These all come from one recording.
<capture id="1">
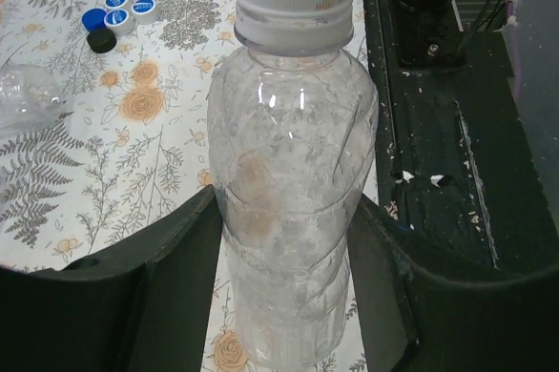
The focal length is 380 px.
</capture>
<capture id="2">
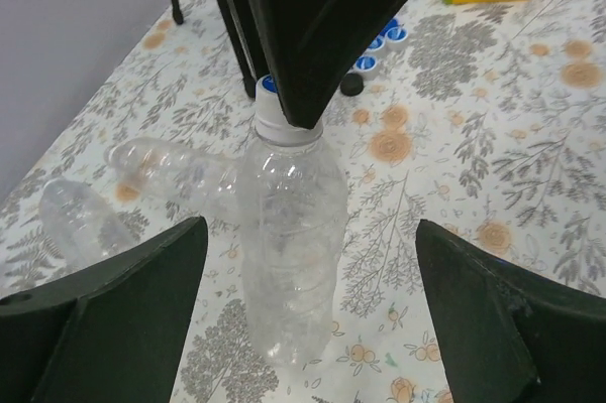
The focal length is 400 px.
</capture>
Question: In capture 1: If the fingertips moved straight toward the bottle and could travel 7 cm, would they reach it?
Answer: Yes.

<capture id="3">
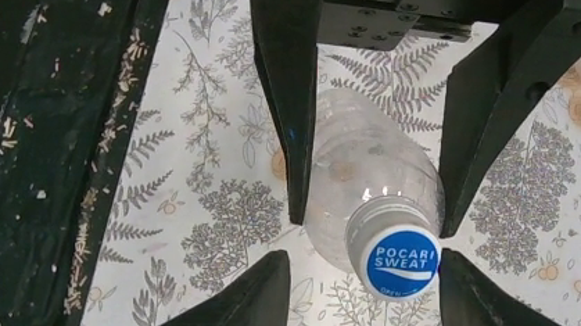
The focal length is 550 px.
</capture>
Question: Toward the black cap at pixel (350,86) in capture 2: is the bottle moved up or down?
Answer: up

